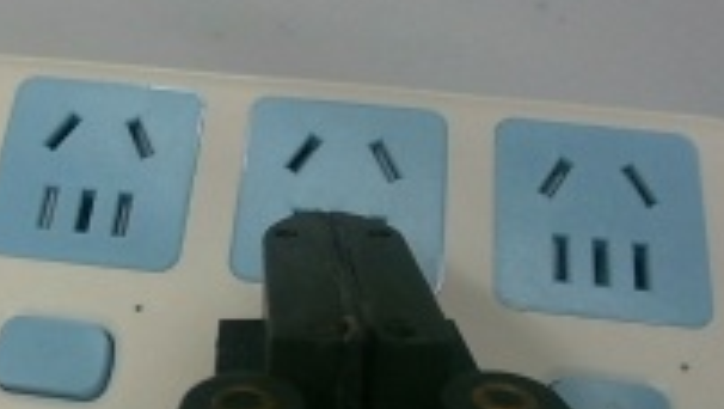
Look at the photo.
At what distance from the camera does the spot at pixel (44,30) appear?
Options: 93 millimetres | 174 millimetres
174 millimetres

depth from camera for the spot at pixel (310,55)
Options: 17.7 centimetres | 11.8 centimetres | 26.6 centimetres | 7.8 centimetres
17.7 centimetres

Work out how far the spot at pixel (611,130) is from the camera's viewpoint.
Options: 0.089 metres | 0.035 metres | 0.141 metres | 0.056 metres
0.141 metres

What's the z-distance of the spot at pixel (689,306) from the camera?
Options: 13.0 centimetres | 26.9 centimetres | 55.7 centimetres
13.0 centimetres

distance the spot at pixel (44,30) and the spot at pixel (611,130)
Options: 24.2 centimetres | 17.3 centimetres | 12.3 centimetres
12.3 centimetres

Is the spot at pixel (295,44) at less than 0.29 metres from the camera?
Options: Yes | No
Yes

